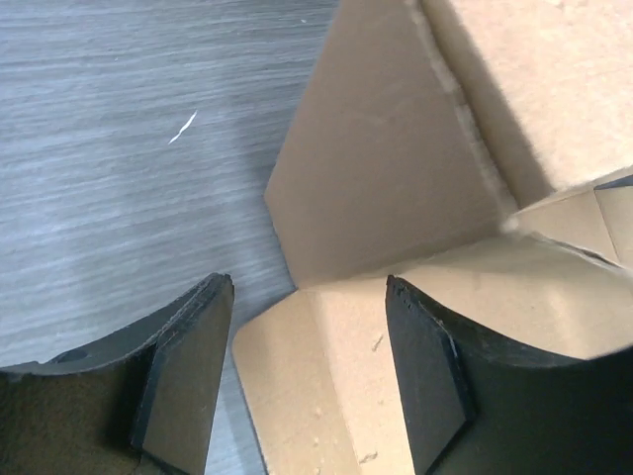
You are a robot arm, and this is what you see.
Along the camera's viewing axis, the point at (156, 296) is 8.5 inches out.
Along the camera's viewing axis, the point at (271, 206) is 8.9 inches out.
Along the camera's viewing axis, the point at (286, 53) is 10.1 inches out.
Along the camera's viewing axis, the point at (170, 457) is 3.4 inches out.
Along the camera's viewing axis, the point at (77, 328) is 8.0 inches out.
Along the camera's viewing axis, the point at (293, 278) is 9.2 inches out.
